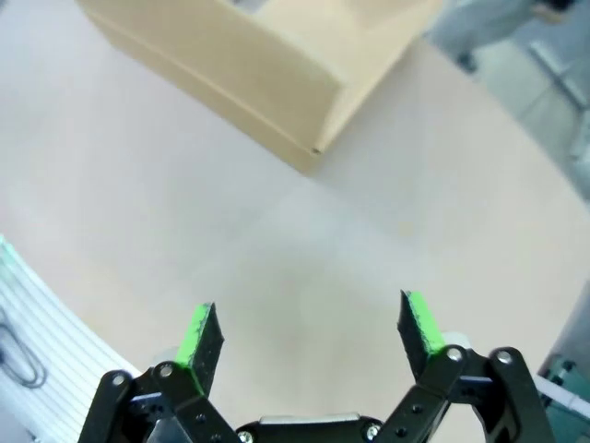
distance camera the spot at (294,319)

39 centimeters

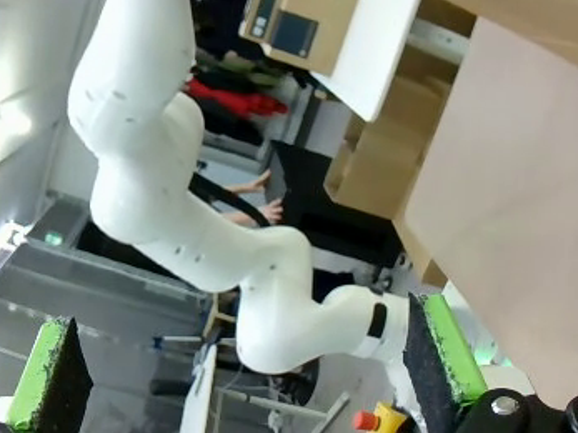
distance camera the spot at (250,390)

391 centimeters

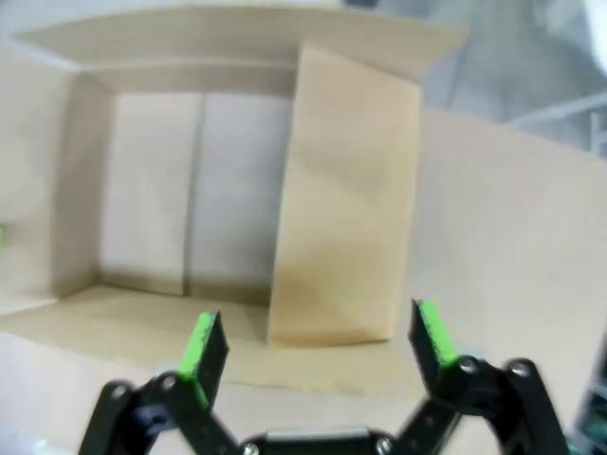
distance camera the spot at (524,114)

128 centimeters

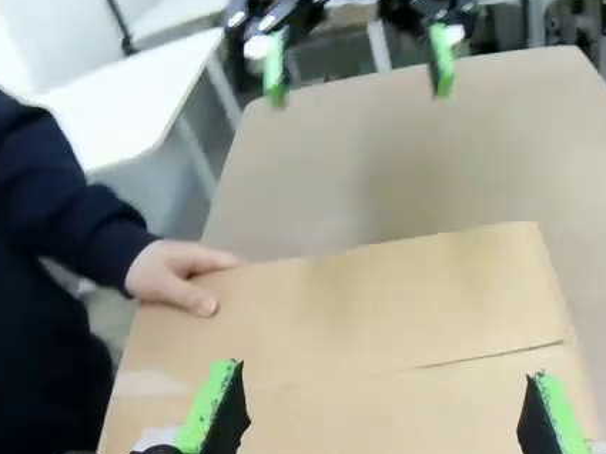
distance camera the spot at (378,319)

36 centimeters

